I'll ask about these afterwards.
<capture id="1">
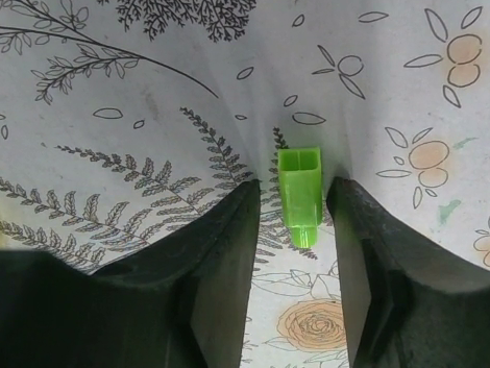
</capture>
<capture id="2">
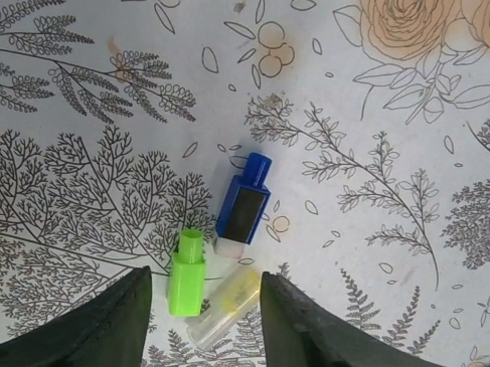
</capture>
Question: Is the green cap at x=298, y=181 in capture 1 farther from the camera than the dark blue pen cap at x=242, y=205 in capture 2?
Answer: no

